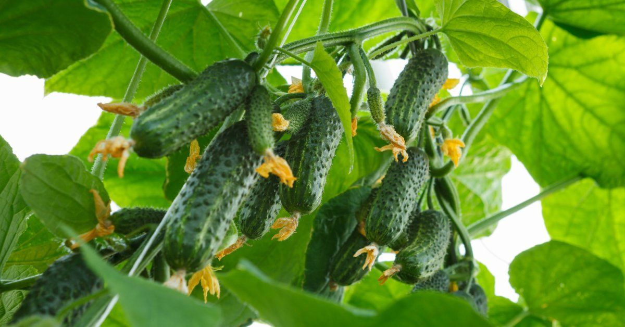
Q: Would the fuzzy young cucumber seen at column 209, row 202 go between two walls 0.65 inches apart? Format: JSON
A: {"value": false}
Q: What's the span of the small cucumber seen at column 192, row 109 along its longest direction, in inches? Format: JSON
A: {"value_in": 3.2}
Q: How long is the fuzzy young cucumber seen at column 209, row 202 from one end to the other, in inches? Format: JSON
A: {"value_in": 3.9}
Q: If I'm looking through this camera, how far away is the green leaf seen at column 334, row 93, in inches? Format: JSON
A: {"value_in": 22.9}
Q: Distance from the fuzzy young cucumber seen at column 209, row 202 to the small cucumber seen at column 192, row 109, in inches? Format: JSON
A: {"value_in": 2.1}
